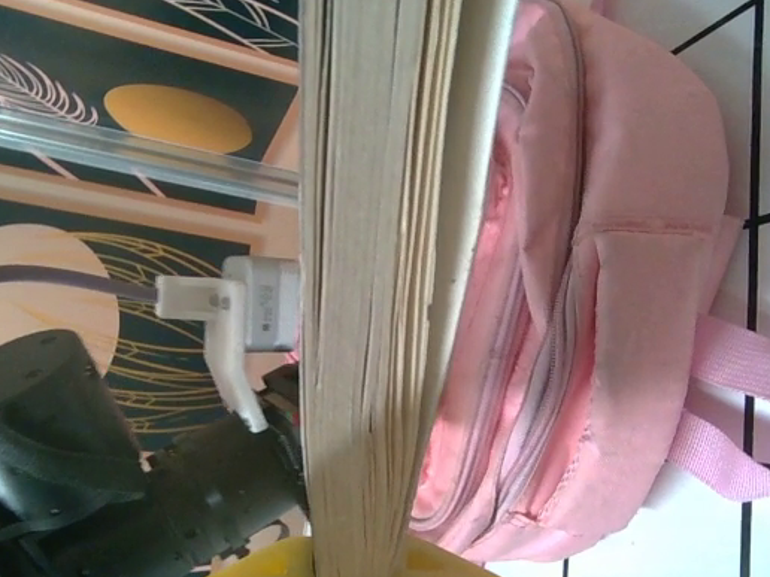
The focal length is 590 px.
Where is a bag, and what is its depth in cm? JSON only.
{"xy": [588, 330], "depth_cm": 23.4}
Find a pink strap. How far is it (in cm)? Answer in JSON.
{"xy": [733, 357], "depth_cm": 23.8}
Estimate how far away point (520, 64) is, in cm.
29.1
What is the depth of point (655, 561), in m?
0.266
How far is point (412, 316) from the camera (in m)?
0.063
